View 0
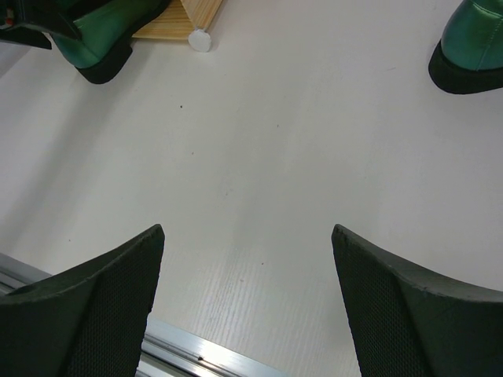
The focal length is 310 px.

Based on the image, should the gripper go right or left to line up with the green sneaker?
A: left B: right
B
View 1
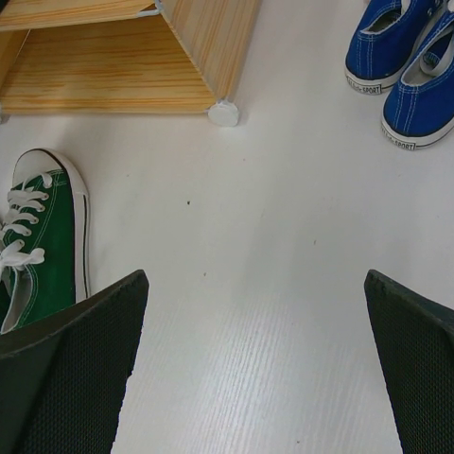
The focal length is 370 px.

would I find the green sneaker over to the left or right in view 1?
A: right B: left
B
